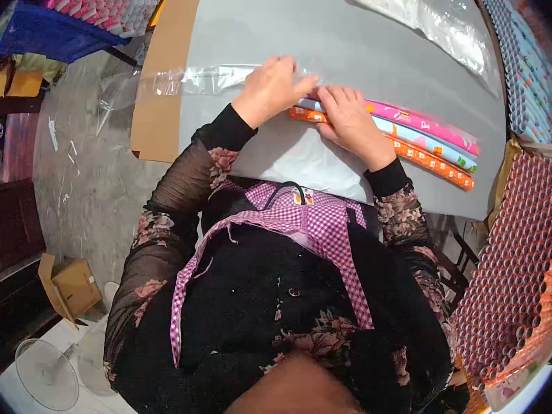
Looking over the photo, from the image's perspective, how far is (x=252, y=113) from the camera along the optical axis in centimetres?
26.0

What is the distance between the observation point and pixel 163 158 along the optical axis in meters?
0.402

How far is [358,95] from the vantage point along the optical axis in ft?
1.000

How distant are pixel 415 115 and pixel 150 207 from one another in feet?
1.621

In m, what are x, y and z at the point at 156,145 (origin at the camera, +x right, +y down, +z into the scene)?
(-0.256, -0.132, 0.394)

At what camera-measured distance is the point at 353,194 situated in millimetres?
410

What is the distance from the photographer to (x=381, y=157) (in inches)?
11.74

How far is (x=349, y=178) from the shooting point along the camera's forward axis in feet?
1.293

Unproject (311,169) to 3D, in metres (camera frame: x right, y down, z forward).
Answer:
(0.067, -0.070, 0.395)

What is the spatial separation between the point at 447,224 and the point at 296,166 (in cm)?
94.8

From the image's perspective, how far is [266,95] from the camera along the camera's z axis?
0.255 meters

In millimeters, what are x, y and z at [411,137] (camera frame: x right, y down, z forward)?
(265, -133, 336)

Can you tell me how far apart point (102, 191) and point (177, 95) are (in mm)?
1011

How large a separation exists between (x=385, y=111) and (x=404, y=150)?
84mm

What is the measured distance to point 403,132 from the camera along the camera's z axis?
334mm

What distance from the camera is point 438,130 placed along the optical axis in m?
0.321
